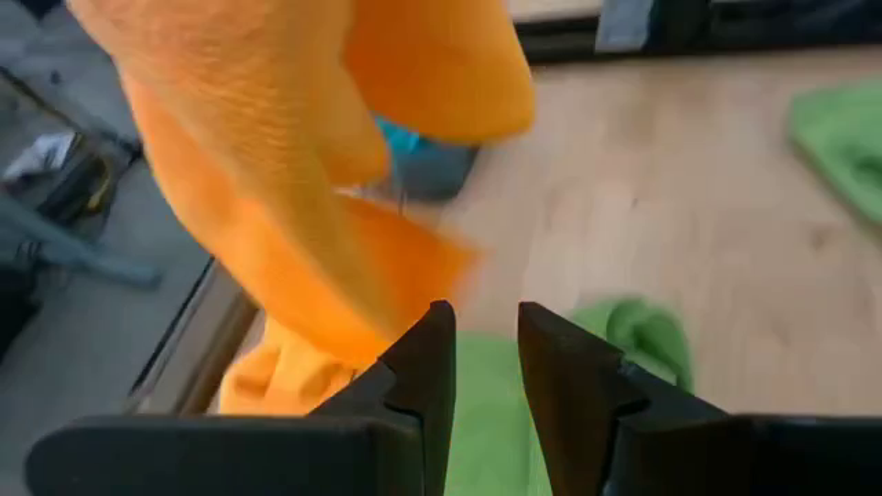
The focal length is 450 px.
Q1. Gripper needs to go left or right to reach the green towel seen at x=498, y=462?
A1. right

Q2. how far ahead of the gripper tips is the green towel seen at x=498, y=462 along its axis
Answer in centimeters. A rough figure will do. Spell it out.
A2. twelve centimetres

